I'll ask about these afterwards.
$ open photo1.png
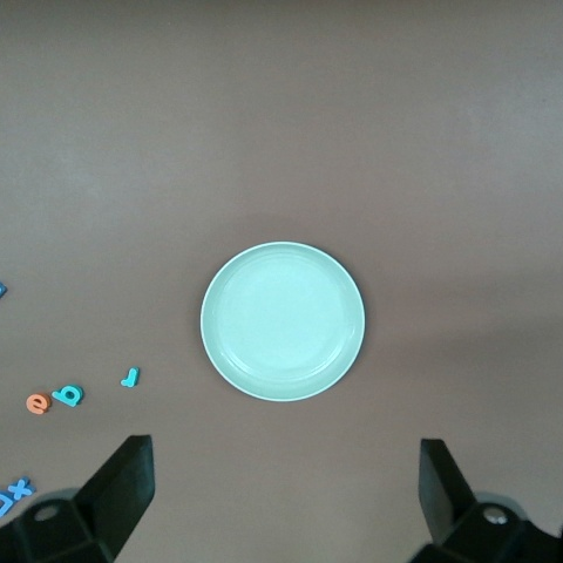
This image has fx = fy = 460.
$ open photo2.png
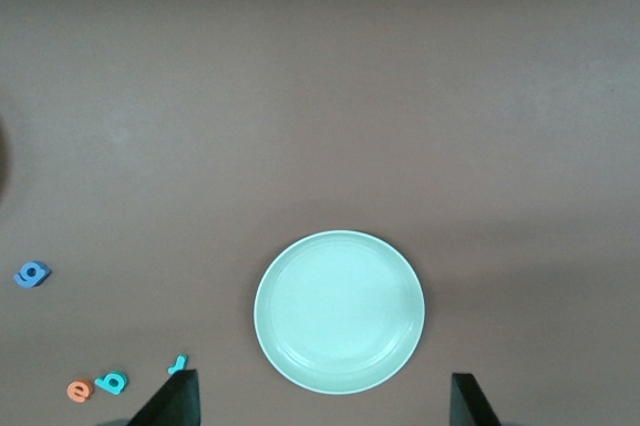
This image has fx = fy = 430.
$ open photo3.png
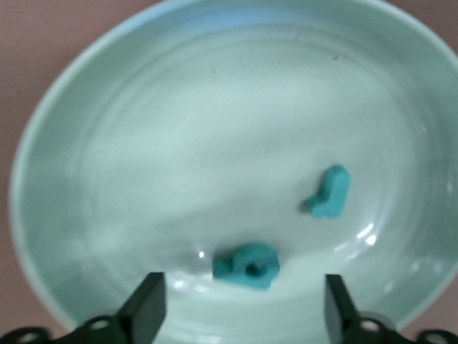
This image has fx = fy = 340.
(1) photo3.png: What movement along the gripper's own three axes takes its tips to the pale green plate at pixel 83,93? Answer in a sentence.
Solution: Along the gripper's own axes, the pale green plate at pixel 83,93 is offset from the fingertips by 5.2 centimetres to the left, 8.9 centimetres up and 4.0 centimetres back.
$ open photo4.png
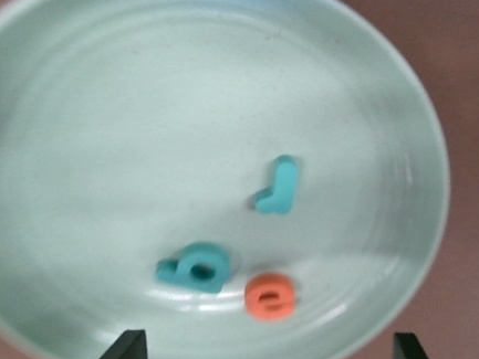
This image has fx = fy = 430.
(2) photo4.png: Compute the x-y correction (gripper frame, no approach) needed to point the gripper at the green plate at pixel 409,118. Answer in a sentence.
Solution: To point right at the green plate at pixel 409,118, I need to shift 5.3 centimetres to the right and 8.6 centimetres up.
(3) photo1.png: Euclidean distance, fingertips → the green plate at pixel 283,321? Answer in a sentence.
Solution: The distance separating the green plate at pixel 283,321 from the fingertips is 40.9 centimetres.
